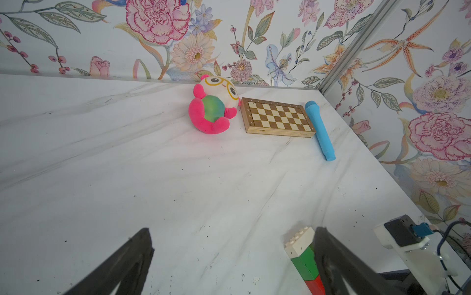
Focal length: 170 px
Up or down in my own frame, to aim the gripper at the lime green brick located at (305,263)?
Down
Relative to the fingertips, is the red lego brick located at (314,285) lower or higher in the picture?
Lower
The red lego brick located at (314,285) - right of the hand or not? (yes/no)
Yes
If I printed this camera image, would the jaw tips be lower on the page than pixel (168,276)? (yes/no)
No
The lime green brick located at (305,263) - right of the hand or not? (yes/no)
Yes
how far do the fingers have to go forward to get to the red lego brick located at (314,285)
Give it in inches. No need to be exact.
~4 inches
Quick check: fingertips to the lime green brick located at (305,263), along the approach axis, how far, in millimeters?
~117 millimeters
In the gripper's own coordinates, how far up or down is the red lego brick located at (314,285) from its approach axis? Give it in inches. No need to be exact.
Down: 10 inches
